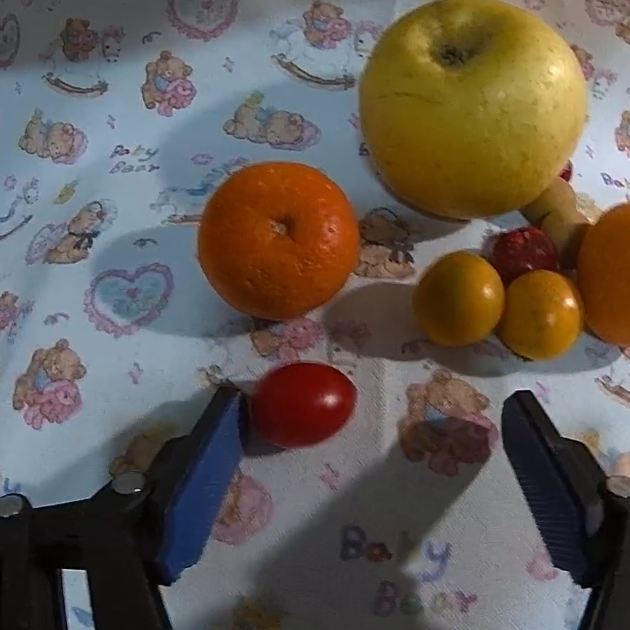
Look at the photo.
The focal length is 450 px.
**Question:** Ignore everything else; how wide is the red cherry tomato seen at (302, 404)?
**Answer:** 2.7 cm

**Question:** How far is the big yellow apple from where the picture was taken?
[1] 2.8 cm
[2] 5.9 cm
[3] 12.5 cm
[4] 26.2 cm
**Answer:** 3

**Question:** From the camera, how far is the red cherry tomato seen at (302, 404)?
[1] 10.6 cm
[2] 43.6 cm
[3] 88.6 cm
[4] 21.5 cm
**Answer:** 1

